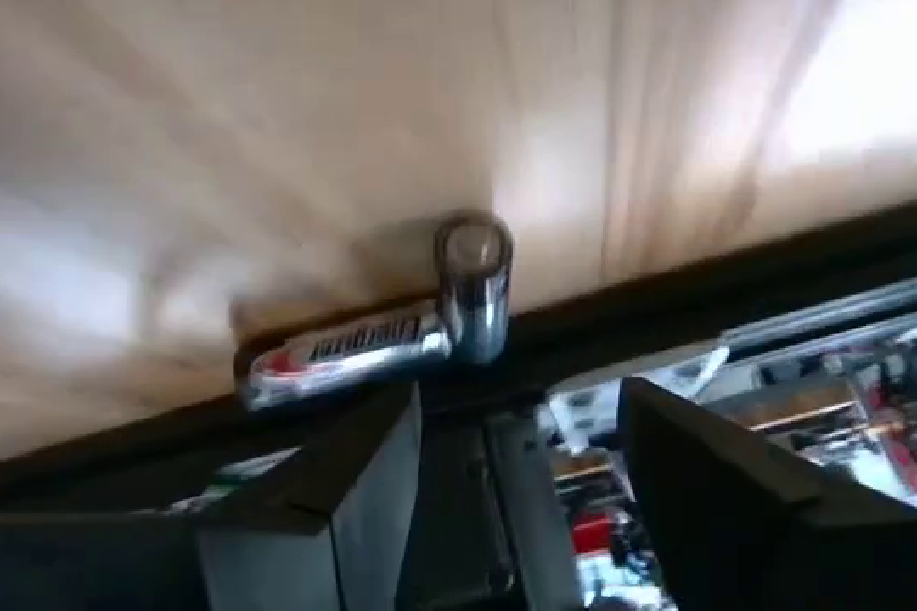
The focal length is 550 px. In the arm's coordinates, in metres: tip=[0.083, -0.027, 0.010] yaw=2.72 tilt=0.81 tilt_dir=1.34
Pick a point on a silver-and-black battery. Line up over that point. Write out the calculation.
Silver-and-black battery: at (474, 245)
Where the gripper would land: (503, 306)
Gap right in the image: about -0.005 m
Gap up in the image: about 0.016 m
Image right, in the arm's axes = (cos(yaw), sin(yaw)) = (cos(2.72), sin(2.72)) = (-0.912, 0.409)
Image up, in the arm's axes = (-sin(yaw), cos(yaw)) = (-0.409, -0.912)
Move = gap right * image right + gap up * image up = -0.005 * (-0.912, 0.409) + 0.016 * (-0.409, -0.912) = (-0.002, -0.017) m
Target = tip + move = (0.083, -0.027) + (-0.002, -0.017) = (0.081, -0.044) m
Length of the move = sqrt((-0.002)^2 + (-0.017)^2) = 0.017 m
Lined up already (within 0.02 m)? 0.017 < 0.02, so yes
